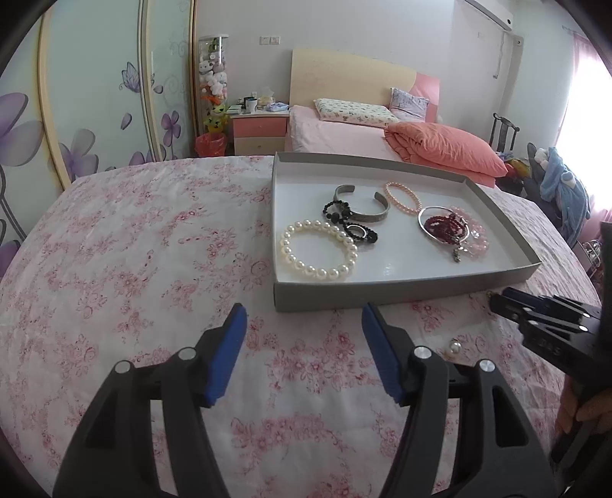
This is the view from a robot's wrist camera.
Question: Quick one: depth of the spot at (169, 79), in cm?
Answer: 111.6 centimeters.

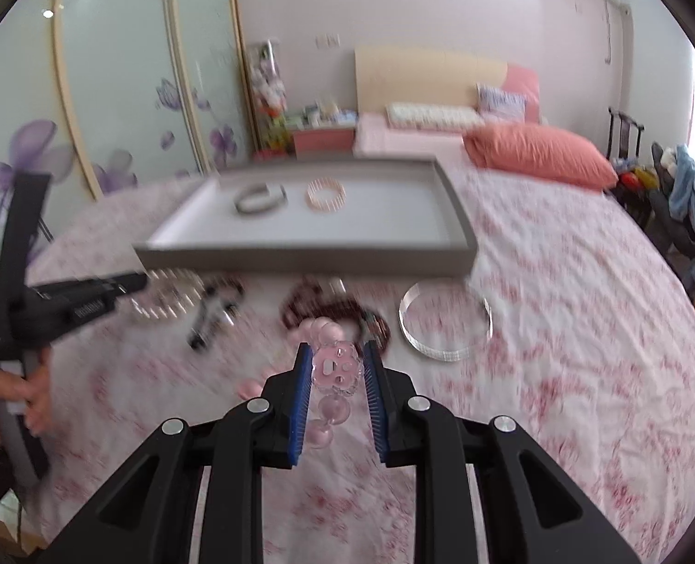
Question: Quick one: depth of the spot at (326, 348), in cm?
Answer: 12.6 centimeters.

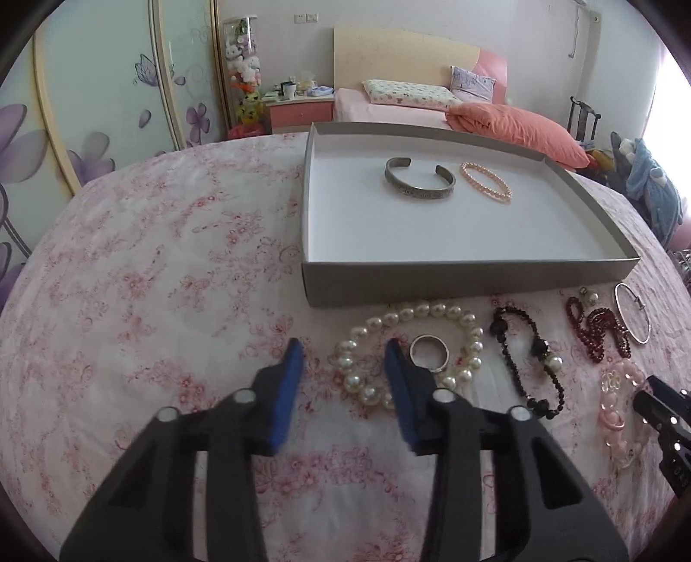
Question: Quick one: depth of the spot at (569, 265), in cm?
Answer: 12.8 centimeters.

